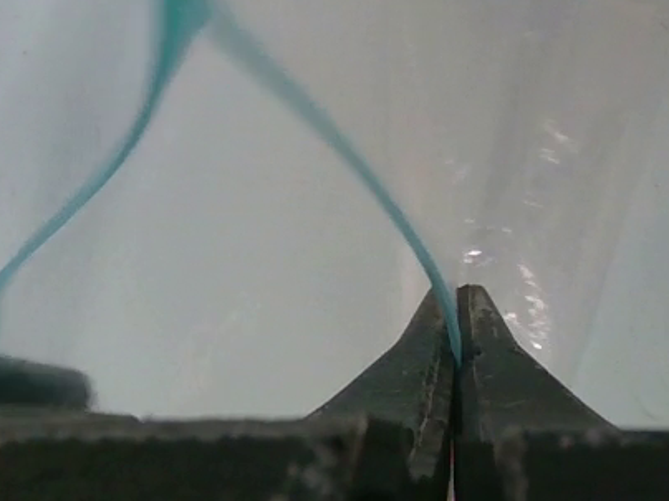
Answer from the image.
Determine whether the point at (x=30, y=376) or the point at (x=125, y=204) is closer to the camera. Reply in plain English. the point at (x=30, y=376)
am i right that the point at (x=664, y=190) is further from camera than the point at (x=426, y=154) no
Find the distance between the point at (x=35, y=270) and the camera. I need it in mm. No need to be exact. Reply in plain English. Roughly 481 mm.
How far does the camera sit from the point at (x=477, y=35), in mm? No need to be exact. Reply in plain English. Roughly 367 mm.
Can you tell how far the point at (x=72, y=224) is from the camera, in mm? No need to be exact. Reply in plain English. Maybe 476 mm.
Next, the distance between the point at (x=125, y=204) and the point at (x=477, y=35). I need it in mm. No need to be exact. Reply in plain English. My estimate is 236 mm.
